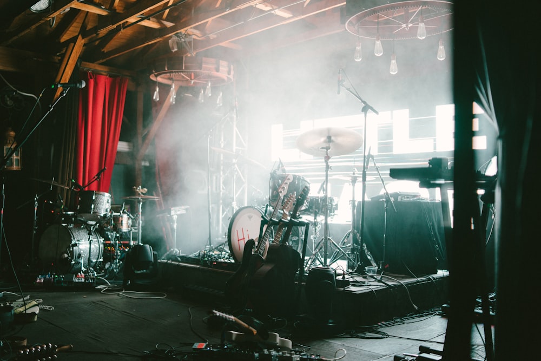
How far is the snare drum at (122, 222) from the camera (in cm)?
671.1
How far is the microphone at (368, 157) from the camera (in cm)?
514.6
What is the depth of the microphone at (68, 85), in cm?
321.7
